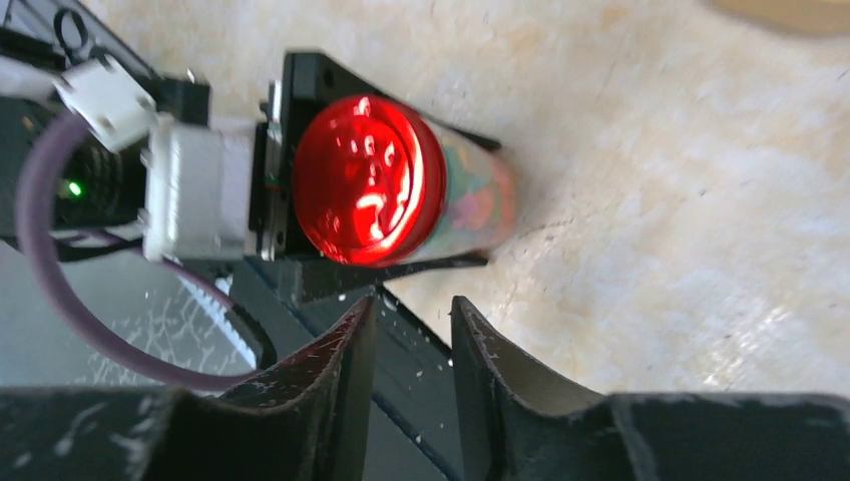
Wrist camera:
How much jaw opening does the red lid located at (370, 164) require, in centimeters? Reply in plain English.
In reality, the red lid located at (370, 164) is 6.1 centimetres wide.
